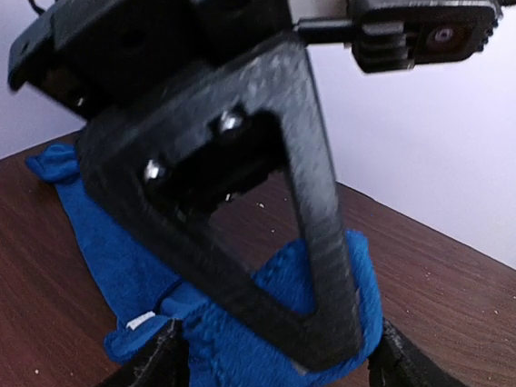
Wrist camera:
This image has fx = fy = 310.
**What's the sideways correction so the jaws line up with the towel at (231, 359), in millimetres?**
Left by 13 millimetres.

